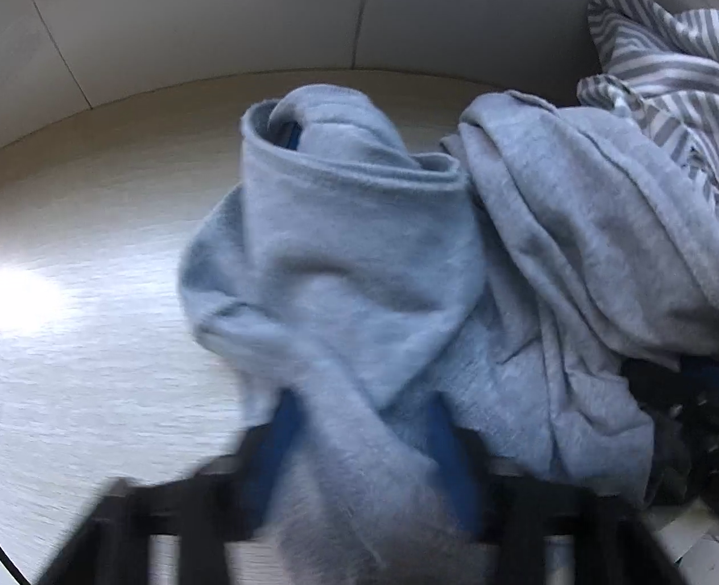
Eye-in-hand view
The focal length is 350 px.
Between the surface at (422, 545) and the surface at (408, 133), the one lying at greater depth is the surface at (408, 133).
Between the surface at (376, 283) and the surface at (255, 463), the one lying at greater depth is the surface at (376, 283).
The camera sees the surface at (324, 416) at a depth of 0.10 meters.
The surface at (433, 520) is at a depth of 0.09 meters.
The distance from the camera to the surface at (417, 519) is 0.09 meters.
A string stretched from the surface at (324, 416) to the surface at (433, 520) would measure 0.05 meters.
